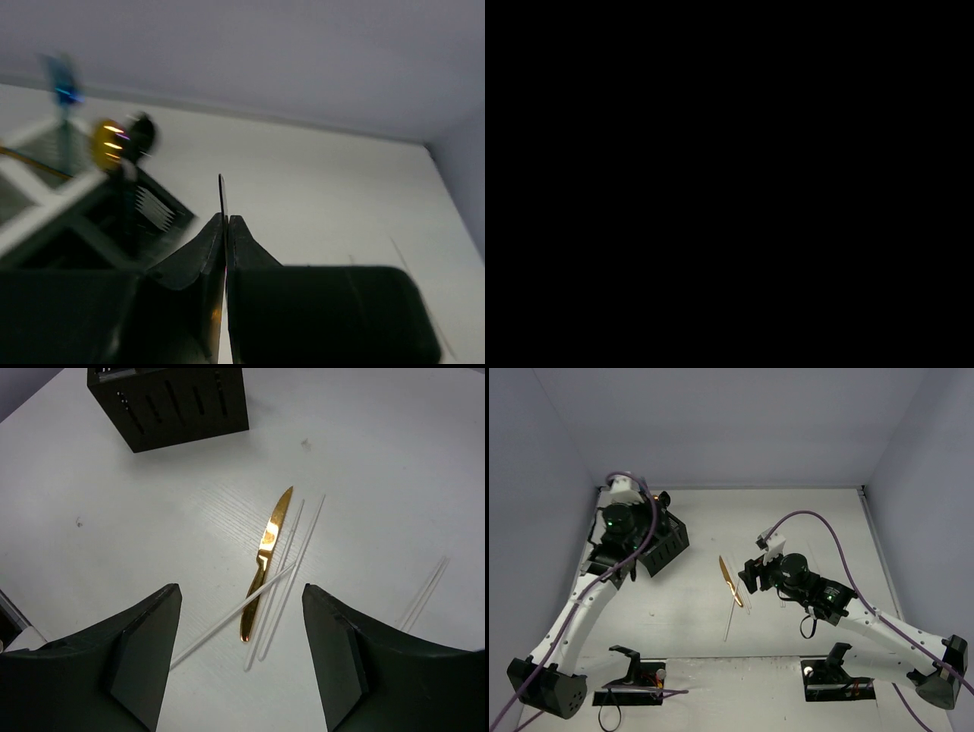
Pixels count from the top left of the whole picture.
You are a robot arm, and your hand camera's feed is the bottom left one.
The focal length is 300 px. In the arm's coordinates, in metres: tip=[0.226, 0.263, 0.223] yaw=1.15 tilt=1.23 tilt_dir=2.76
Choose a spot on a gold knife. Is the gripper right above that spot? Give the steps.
Gold knife: pixel (265, 558)
Spot straight below the gripper: (262, 633)
Error right in the picture ≈ 0.007 m
Error up in the picture ≈ 0.093 m
Picture right, in the arm's axes = (cos(yaw), sin(yaw)) = (cos(1.15), sin(1.15)) = (0.408, 0.913)
Picture up, in the arm's axes = (-sin(yaw), cos(yaw)) = (-0.913, 0.408)
Move = error right × picture right + error up × picture up = 0.007 × (0.408, 0.913) + 0.093 × (-0.913, 0.408) = (-0.082, 0.044) m
Goal = tip + move = (0.226, 0.263) + (-0.082, 0.044) = (0.144, 0.307) m
Length of the move = √((-0.082)² + 0.044²) = 0.093 m
Lined up (within 0.02 m)? 0.093 ≥ 0.02, so no
